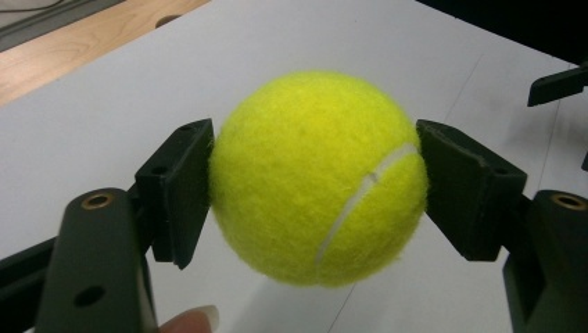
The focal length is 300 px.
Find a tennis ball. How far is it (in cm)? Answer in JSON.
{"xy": [319, 175], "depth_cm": 7.9}
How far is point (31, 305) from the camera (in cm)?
6.5
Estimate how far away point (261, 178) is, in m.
0.083
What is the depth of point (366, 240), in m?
0.082
